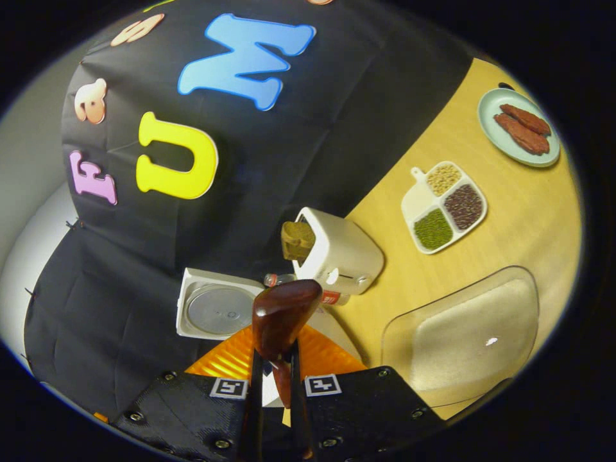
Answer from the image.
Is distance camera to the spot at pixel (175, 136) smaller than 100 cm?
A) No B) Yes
B
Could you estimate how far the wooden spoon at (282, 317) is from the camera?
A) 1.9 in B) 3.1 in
B
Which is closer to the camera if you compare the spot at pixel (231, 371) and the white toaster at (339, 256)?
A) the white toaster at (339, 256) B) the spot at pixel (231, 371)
B
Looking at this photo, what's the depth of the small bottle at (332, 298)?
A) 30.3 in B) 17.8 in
B
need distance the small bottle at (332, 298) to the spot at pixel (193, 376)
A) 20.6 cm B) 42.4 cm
B
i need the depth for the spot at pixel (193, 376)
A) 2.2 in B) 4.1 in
A
